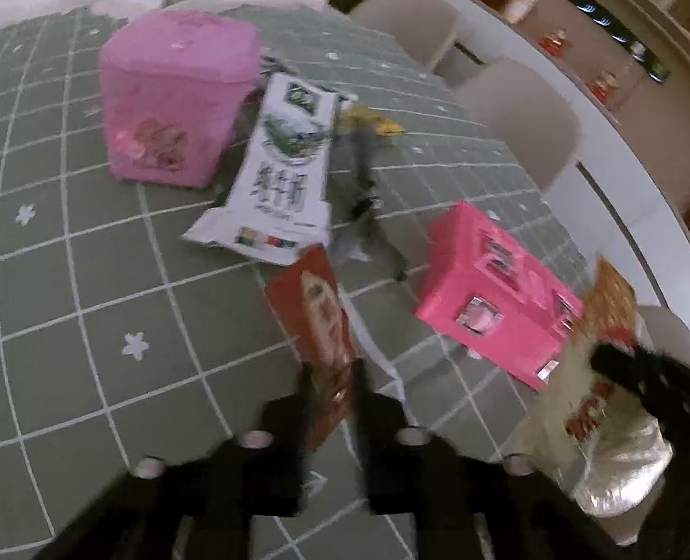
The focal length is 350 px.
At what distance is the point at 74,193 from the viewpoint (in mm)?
156

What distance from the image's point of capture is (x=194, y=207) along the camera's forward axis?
7.46 inches

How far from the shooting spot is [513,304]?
219mm

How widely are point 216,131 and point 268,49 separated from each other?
26.6 centimetres

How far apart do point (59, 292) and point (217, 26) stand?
0.525 ft

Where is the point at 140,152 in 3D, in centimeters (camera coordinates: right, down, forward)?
(-10.7, -6.9, 15.1)

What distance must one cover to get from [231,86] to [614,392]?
25.4cm

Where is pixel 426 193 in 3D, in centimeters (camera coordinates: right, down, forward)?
(7.5, -8.0, 30.5)

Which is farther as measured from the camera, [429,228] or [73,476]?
[429,228]

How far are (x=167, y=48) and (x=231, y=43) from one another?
3.3 centimetres

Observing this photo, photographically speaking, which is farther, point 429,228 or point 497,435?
point 429,228

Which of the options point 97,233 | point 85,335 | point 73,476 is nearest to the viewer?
point 73,476

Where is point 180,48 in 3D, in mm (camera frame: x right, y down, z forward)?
(-72, -105, 117)

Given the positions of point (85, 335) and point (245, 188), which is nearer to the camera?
point (85, 335)

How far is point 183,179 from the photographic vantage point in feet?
0.583

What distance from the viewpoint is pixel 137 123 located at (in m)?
0.135

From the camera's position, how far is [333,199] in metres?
0.244

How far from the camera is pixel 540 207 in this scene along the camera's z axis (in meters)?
0.442

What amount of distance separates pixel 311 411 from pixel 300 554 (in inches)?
3.71

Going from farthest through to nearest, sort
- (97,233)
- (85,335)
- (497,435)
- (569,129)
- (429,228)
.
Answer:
(569,129) → (429,228) → (497,435) → (97,233) → (85,335)

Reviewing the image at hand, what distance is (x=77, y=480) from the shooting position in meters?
0.095

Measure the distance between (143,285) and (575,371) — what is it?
0.240 m

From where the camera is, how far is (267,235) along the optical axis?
0.181 m
